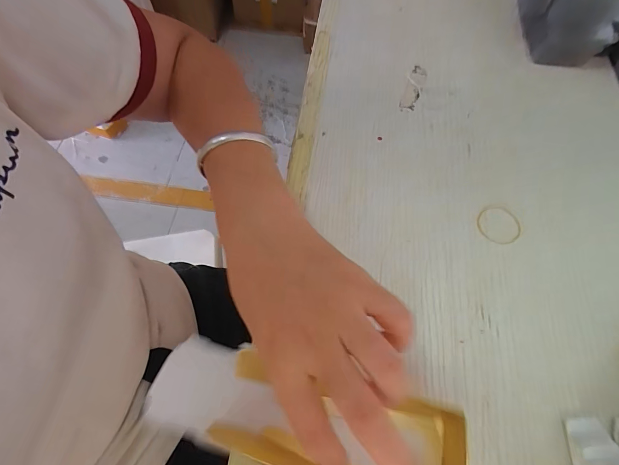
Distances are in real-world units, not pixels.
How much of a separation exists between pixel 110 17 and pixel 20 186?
118mm

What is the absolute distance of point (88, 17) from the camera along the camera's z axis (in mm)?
201

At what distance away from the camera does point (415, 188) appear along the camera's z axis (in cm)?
29.4

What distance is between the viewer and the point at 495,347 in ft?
0.762

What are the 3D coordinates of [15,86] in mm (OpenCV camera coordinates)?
(-160, -80, 181)

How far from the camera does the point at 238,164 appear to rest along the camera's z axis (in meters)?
0.208

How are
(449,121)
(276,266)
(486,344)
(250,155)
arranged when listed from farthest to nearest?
(449,121) > (486,344) > (250,155) > (276,266)

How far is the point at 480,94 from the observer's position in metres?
0.347

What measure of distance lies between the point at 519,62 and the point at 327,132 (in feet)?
0.794

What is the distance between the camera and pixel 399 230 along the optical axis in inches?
10.95

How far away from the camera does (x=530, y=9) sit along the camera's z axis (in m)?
0.359

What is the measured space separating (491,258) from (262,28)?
177.2 cm

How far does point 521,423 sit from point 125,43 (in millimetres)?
354

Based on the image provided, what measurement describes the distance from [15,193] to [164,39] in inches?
6.21

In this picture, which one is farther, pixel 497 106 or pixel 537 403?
pixel 497 106

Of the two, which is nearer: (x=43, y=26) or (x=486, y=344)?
(x=43, y=26)

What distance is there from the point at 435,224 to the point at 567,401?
5.77 inches

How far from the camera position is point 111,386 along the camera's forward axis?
0.261 metres

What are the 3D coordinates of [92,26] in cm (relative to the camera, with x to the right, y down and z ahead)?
(-13.2, -12.6, 20.2)

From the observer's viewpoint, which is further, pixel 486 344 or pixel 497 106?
pixel 497 106

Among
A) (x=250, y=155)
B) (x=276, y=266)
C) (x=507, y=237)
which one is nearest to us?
(x=276, y=266)

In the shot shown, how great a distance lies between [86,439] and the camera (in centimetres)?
24.4

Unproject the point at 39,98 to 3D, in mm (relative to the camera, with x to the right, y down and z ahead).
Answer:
(-158, -79, 194)
